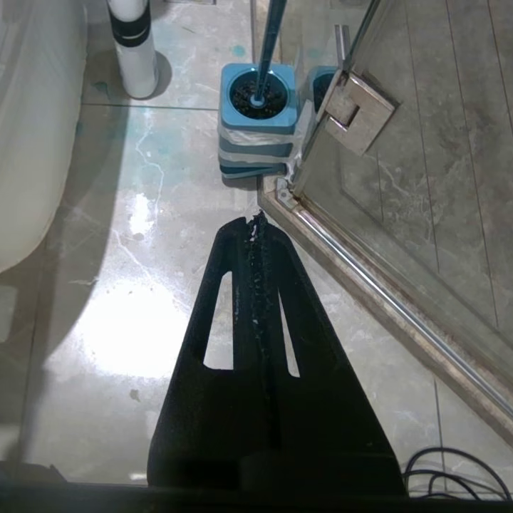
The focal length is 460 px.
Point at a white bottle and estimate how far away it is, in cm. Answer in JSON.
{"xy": [135, 45], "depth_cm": 66.4}
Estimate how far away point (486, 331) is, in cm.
55.0
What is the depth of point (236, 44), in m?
0.819
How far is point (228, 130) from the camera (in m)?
0.568
